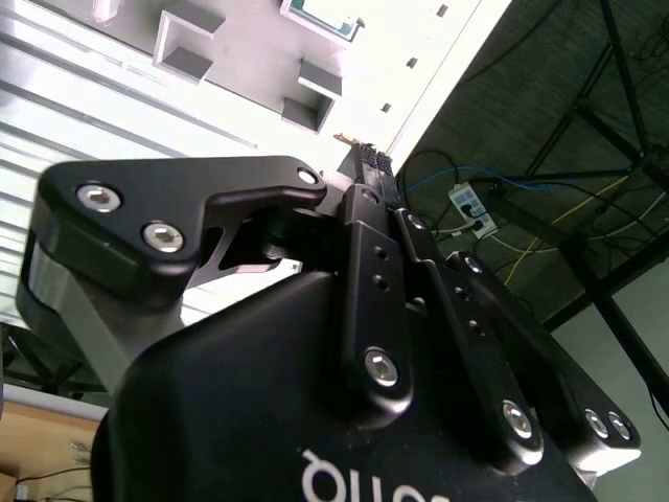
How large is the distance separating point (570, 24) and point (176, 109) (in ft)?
3.578

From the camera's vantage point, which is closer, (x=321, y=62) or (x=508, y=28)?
(x=321, y=62)

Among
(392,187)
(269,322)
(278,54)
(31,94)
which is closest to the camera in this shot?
(269,322)

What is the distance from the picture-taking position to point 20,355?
6.132 feet

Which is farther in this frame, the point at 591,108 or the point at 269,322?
the point at 591,108

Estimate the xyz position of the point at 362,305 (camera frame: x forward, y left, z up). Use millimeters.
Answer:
(81, -6, -11)

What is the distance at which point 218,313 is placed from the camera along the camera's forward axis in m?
0.076

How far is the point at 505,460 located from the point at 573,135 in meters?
1.377

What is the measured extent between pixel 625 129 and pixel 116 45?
4.465 feet

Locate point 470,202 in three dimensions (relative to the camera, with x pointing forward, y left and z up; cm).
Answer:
(135.9, -45.5, 15.5)

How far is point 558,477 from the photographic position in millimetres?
81

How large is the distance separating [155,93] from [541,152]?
1194mm

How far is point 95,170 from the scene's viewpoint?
8.0cm

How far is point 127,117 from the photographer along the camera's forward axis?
13.72 inches

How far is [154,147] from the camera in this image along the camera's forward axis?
0.367 m

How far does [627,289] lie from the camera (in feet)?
3.813

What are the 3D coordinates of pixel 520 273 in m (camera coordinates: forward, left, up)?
(1.561, -0.710, -0.090)

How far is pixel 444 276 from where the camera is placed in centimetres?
10.8

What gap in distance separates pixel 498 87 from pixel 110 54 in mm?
1066

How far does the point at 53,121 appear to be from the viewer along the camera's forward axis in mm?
351

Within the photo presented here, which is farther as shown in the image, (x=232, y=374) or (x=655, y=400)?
(x=655, y=400)

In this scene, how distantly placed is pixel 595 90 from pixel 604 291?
22.06 inches

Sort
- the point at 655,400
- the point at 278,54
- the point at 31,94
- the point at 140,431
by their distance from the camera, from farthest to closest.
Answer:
the point at 655,400 > the point at 31,94 > the point at 278,54 > the point at 140,431
